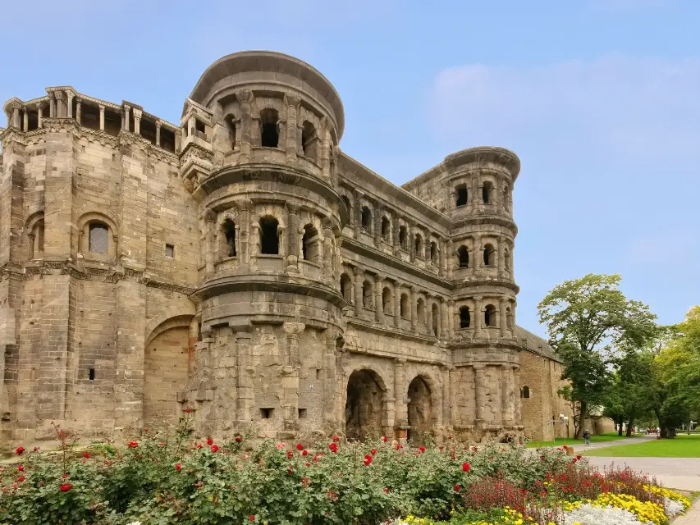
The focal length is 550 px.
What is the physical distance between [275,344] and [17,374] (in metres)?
8.30

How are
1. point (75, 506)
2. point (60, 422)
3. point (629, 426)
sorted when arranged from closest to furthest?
point (75, 506)
point (60, 422)
point (629, 426)

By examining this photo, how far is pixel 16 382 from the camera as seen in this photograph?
17258 mm

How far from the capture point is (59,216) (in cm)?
1831

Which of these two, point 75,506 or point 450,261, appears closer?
point 75,506

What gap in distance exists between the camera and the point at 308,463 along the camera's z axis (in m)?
8.96

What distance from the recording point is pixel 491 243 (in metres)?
34.3

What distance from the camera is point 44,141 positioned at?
18699 millimetres

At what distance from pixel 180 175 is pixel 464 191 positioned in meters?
20.3

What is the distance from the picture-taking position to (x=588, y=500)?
1093cm

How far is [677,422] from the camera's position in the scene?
5453cm

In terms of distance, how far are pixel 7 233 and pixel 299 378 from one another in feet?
36.2

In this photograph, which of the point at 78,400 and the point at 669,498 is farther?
the point at 78,400

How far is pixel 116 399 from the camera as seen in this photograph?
1785 cm

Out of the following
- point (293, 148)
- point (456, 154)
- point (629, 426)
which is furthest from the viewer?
point (629, 426)

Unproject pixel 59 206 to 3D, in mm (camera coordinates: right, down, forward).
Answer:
(-9933, -1924, 18414)

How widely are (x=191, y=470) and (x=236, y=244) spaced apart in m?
12.3

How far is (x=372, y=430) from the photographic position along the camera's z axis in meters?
26.9

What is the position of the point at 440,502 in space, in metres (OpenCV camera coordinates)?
(1.65, 4.41, 10.17)

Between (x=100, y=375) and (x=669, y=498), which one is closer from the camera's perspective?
(x=669, y=498)

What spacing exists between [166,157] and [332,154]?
22.5ft

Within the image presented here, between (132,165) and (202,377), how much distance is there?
816cm

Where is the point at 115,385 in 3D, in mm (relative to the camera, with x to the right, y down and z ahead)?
(-7786, 4067, 17938)
